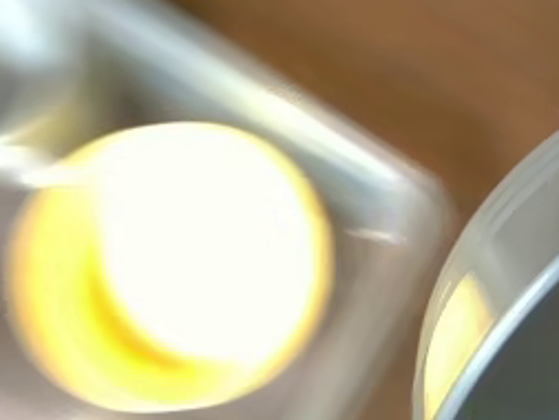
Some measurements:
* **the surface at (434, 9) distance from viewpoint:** 373 mm
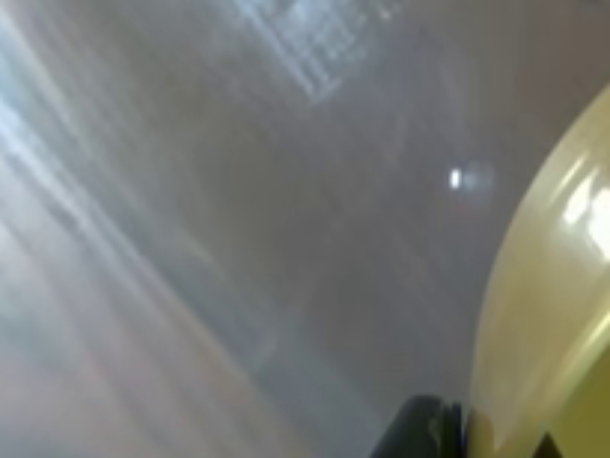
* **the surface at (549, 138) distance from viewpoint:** 237 mm
